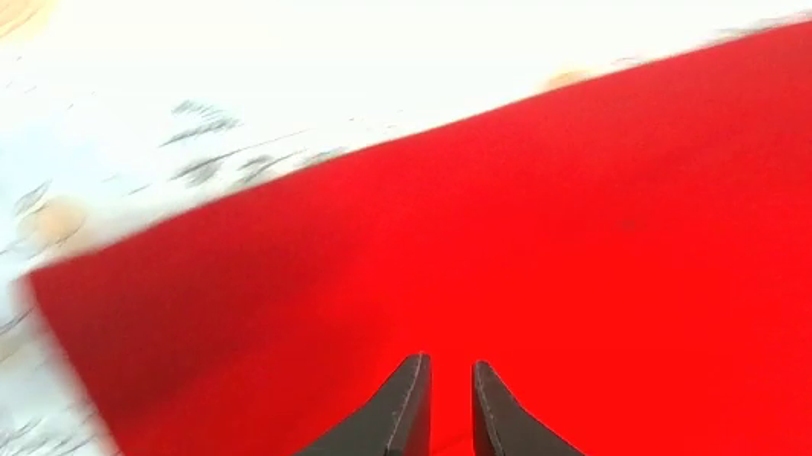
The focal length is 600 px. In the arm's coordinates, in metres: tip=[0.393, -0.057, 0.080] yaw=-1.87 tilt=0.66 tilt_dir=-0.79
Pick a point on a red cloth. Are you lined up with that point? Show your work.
Red cloth: at (693, 250)
Going straight down, the gripper lands at: (393, 307)
Offset right in the picture ≈ 0.120 m
Offset up in the picture ≈ 0.010 m
Picture right, in the arm's axes = (cos(yaw), sin(yaw)) = (cos(-1.87), sin(-1.87)) = (-0.295, -0.956)
Picture up, in the arm's axes = (-sin(yaw), cos(yaw)) = (0.956, -0.295)
Move = offset right * picture right + offset up * picture up = 0.120 * (-0.295, -0.956) + 0.010 * (0.956, -0.295) = (-0.026, -0.118) m
Target = tip + move = (0.393, -0.057) + (-0.026, -0.118) = (0.367, -0.175) m
Length of the move = sqrt((-0.026)^2 + (-0.118)^2) = 0.121 m
Lined up (within 0.02 m)? 0.121 >= 0.02, so no
